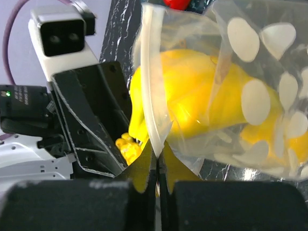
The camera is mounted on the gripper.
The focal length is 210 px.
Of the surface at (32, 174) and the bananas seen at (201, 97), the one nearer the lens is the bananas seen at (201, 97).
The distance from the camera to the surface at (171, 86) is 14.8 cm.
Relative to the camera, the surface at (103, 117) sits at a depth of 20.8 cm.
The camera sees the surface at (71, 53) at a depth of 22.2 cm.
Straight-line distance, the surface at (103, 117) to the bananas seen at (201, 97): 10.2 cm.
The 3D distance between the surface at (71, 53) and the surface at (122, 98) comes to 7.2 cm.
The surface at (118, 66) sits 22.9 cm from the camera.
